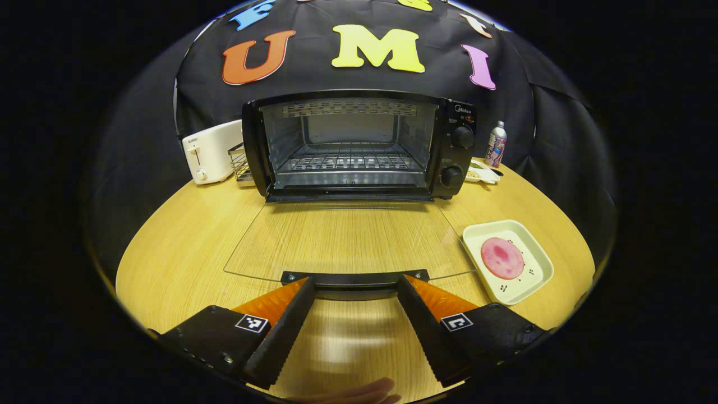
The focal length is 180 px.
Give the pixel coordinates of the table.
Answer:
(184, 247)

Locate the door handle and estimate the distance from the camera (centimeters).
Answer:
(355, 277), 14.9 centimeters

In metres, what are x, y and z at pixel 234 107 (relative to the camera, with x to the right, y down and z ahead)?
(-0.440, -0.399, 0.435)

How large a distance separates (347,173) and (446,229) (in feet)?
0.60

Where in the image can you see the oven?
(359,145)

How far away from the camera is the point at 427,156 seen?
24.1 cm

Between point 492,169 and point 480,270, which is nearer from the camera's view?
point 480,270

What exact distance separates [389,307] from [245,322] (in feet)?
0.43

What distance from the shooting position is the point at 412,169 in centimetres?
28.4

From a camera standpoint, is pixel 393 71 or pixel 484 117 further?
pixel 484 117

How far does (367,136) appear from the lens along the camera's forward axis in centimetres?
41.4

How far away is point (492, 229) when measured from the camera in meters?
0.22

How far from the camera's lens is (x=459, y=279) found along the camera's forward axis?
0.532 feet

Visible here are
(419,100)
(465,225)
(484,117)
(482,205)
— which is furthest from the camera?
(484,117)

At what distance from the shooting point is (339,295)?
0.481 ft

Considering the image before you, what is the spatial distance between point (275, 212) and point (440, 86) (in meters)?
0.69

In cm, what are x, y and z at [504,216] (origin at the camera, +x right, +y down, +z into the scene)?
(27.6, 2.5, 25.0)

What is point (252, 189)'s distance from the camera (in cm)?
32.6

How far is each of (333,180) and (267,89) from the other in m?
0.50

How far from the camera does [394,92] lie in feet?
0.58
